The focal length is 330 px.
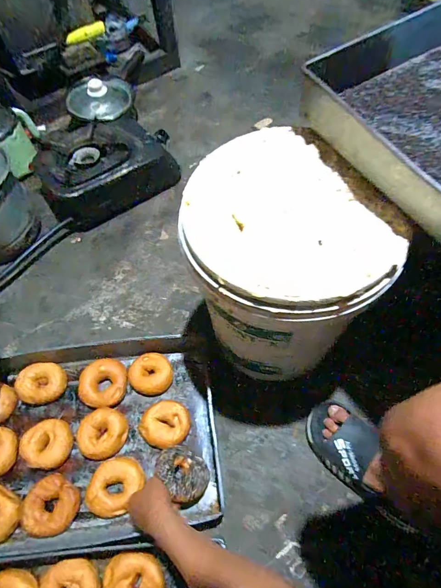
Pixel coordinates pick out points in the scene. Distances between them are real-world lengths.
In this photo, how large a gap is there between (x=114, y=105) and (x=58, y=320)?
2.802 ft

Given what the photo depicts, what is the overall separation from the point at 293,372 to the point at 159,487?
34.1 cm

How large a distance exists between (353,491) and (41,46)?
61.97 inches

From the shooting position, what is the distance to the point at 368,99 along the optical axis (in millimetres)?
520

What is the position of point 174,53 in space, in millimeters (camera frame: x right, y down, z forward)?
(-179, -903, 1459)

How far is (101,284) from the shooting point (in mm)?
849

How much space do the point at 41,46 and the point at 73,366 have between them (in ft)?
3.620

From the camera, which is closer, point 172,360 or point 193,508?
point 193,508

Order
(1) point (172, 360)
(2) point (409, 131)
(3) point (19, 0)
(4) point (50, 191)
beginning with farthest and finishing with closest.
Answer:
(3) point (19, 0)
(4) point (50, 191)
(1) point (172, 360)
(2) point (409, 131)

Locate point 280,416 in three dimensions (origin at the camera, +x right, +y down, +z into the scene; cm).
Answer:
(12.3, 25.9, 64.1)

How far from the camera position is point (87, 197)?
0.941 m

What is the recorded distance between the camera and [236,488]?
0.586 m

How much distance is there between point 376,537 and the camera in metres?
0.500

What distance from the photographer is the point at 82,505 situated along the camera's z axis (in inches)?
22.40

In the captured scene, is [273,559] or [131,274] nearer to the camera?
[273,559]

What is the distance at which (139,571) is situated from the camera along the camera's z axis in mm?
485

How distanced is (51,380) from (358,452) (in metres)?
0.641

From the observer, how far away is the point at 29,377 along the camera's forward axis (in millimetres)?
682

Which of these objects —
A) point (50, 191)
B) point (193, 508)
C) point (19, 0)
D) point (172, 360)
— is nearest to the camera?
point (193, 508)

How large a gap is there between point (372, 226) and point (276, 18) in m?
1.256

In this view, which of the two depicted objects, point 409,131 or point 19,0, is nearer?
point 409,131

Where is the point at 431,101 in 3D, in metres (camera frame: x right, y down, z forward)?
(0.298, -0.262, 0.511)

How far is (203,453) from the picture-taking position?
0.617 m
